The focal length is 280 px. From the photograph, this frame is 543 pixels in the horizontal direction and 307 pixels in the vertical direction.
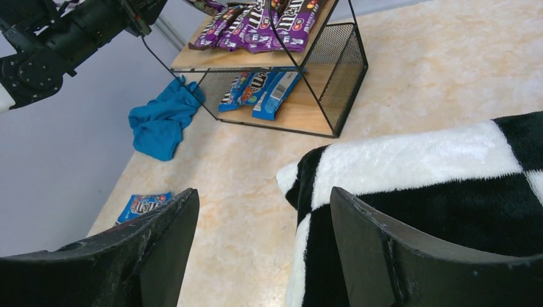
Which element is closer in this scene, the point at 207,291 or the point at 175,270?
the point at 175,270

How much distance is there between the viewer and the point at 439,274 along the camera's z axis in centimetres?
5.6

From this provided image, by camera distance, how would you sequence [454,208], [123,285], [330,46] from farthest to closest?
[330,46], [454,208], [123,285]

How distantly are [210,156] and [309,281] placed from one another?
42.3cm

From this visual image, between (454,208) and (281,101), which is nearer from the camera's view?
(454,208)

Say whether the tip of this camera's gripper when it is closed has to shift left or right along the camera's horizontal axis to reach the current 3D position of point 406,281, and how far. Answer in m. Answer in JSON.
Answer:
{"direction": "right", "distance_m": 0.038}

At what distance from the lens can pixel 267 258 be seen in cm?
41.2

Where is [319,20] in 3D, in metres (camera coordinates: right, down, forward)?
(0.061, -0.174, 0.356)

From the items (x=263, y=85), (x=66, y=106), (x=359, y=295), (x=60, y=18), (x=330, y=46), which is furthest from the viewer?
(x=66, y=106)

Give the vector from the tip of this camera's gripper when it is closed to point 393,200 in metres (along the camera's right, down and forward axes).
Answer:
(0.091, 0.012, 0.049)

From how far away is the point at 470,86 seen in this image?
39.4cm

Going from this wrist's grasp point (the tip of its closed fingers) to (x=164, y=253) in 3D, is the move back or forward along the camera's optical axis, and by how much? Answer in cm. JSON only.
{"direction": "back", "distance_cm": 5.0}

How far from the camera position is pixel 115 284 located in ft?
0.221

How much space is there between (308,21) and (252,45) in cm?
8.8

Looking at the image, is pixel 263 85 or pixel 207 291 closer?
pixel 207 291

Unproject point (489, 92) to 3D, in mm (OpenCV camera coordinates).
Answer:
(300, -87, 377)

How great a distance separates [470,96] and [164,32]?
821 mm

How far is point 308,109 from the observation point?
0.501m

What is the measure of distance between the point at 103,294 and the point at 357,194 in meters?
0.189

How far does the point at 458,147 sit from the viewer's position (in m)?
0.204

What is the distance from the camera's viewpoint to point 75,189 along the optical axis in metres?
0.686

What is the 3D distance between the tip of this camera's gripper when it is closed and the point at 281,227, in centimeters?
29.4

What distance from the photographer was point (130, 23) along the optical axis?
0.414 meters

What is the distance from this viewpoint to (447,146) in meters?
0.210

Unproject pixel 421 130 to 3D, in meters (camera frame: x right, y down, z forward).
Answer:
(0.215, -0.036, 0.397)

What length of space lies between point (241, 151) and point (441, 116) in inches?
13.60

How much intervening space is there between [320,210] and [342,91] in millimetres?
305
